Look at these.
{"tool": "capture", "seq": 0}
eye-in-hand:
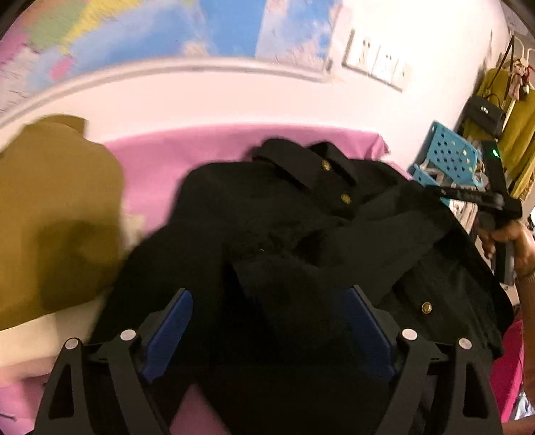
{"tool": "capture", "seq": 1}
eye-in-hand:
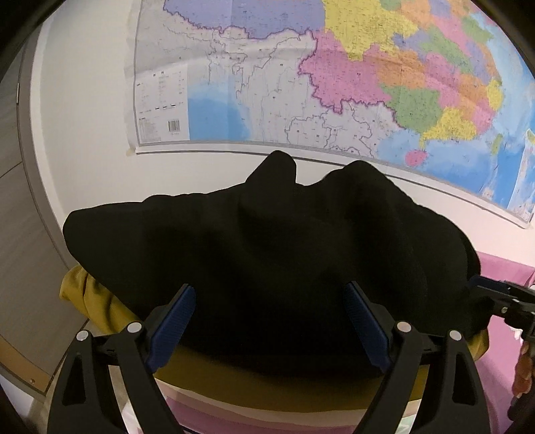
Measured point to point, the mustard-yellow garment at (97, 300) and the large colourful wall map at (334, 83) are 0.35 metres apart.
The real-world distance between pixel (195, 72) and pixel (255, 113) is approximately 0.12 metres.
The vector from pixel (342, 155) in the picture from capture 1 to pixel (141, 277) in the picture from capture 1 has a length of 0.27 metres.
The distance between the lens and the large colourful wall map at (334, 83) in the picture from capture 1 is 0.21 metres.
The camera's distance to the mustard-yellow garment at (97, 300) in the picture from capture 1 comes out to 0.13 metres.
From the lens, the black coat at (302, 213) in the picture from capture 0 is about 0.23 metres away.
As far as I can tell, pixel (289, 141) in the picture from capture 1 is 0.27 metres from the camera.
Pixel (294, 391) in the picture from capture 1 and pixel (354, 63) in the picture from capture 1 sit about 0.33 metres from each other.
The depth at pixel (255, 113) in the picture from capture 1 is 0.26 metres.
